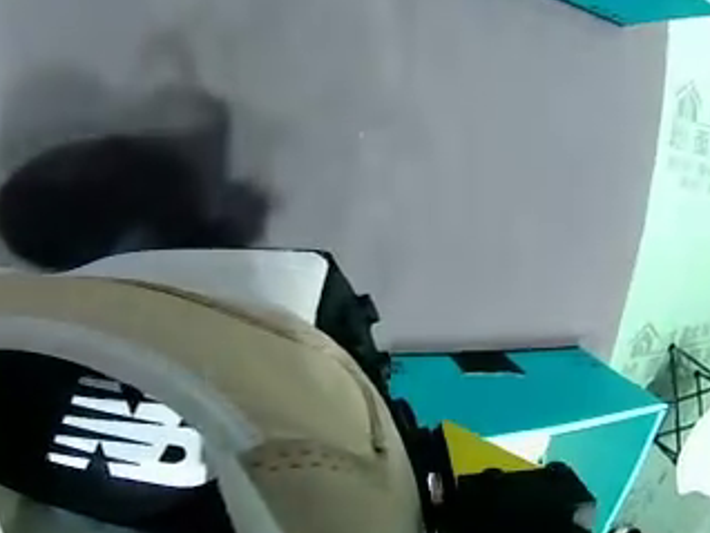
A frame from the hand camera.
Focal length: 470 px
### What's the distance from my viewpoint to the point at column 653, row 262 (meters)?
1.552m

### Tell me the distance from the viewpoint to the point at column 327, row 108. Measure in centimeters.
35.6cm

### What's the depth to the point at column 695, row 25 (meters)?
1.310m

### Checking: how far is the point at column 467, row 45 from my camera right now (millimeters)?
366mm

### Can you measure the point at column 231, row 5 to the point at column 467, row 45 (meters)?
0.199m

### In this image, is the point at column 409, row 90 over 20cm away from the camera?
yep

